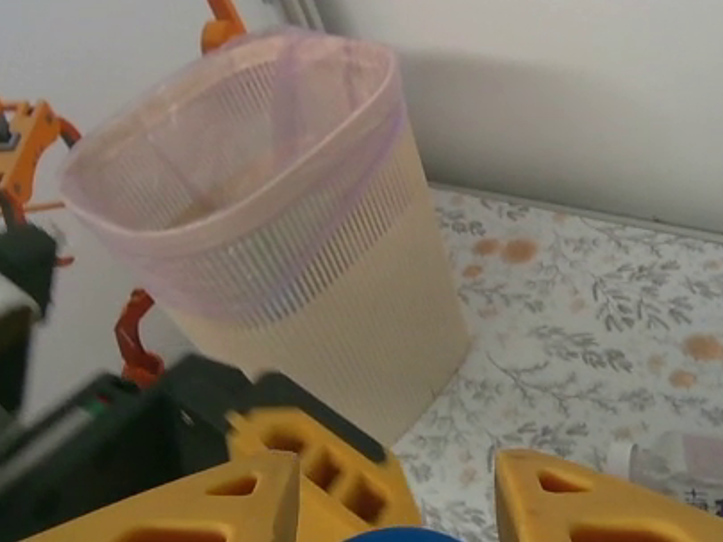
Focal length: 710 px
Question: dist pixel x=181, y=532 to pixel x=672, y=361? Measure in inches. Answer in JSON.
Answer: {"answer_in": 23.4}

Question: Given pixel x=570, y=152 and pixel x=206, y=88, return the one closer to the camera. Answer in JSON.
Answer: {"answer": "pixel x=206, y=88"}

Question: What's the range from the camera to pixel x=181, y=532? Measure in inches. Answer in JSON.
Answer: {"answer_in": 2.9}

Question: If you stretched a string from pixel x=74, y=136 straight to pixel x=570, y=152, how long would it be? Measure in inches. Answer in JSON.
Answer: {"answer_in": 20.9}

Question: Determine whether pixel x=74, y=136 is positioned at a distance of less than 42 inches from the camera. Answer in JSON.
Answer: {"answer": true}

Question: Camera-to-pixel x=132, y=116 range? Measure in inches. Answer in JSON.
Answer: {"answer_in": 24.0}

